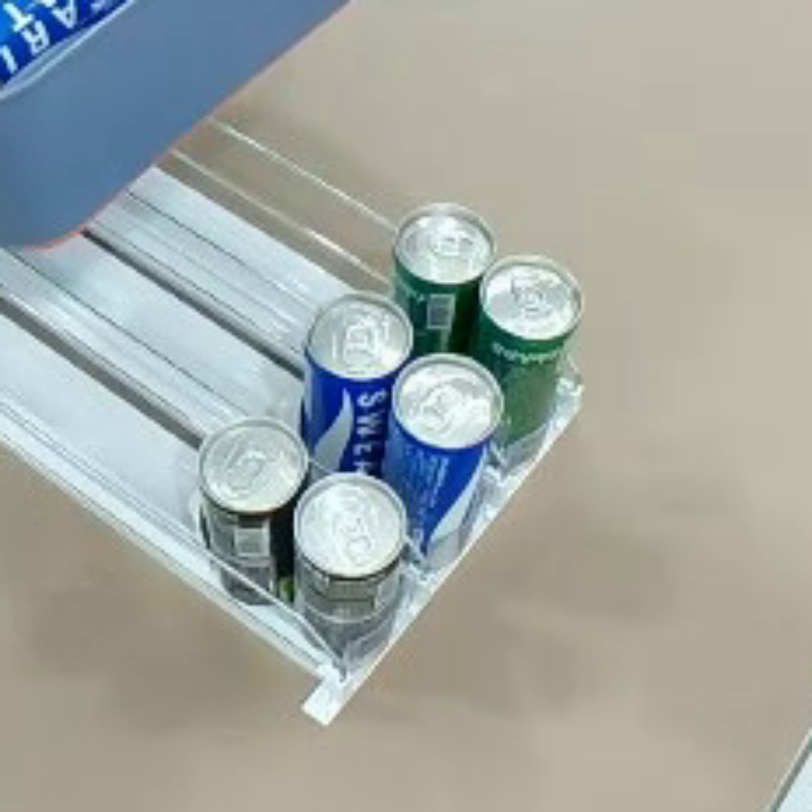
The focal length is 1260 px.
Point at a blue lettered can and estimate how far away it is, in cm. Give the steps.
Position in the image: (365, 341)
Opposite edges: (309, 379), (392, 387)
Size in the image = √((392 - 309)² + (387 - 379)²) = 83 px
Physical size ≈ 4.0 cm
Distance from the camera = focal length · physical size / size in the image = 1260 · 4.0 / 83 = 60.7 cm
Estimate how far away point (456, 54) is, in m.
0.880
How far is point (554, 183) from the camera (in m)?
0.830
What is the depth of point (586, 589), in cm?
70.2
